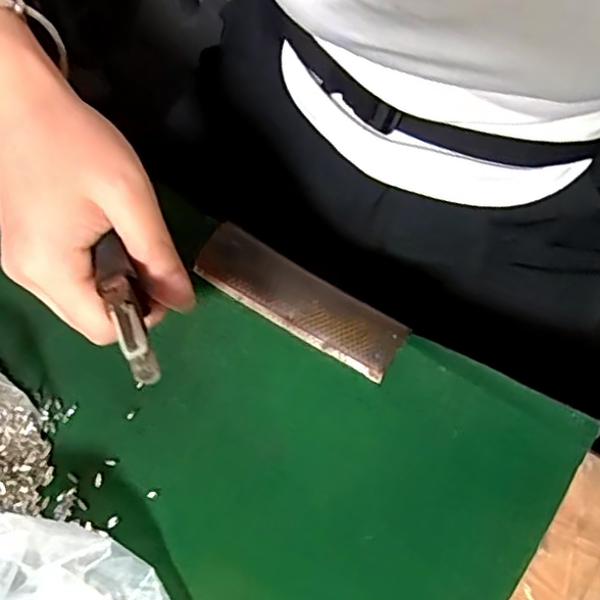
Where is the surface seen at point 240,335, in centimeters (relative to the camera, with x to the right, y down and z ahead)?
(-3.2, 1.9, 34.0)

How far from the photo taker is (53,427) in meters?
0.33

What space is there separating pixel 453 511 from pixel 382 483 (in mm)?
37

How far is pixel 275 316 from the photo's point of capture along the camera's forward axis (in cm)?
33.8

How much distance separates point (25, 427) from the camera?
1.054 ft

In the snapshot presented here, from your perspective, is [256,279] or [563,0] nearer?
[563,0]

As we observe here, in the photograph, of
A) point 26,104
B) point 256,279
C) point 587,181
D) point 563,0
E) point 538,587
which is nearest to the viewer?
point 563,0

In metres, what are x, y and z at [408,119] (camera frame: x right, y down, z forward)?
(0.064, -0.106, 0.382)

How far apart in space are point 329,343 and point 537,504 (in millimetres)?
129

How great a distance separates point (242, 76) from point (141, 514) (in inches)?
11.85

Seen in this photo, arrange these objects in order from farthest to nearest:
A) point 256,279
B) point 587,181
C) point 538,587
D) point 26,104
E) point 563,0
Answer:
point 587,181 → point 256,279 → point 538,587 → point 26,104 → point 563,0

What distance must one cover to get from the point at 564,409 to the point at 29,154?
267 millimetres

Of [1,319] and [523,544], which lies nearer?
[523,544]

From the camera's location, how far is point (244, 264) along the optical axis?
1.139 feet

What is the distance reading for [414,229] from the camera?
0.42 m

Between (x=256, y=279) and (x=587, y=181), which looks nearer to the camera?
(x=256, y=279)

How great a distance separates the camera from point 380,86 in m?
0.37

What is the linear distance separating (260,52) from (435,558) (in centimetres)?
33.4

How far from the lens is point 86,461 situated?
319 millimetres

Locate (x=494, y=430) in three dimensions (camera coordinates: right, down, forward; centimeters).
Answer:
(9.7, 6.5, 31.5)

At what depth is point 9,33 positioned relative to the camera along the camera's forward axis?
260 millimetres

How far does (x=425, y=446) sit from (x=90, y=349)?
18.4 centimetres

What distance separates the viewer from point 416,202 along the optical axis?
41.9 cm
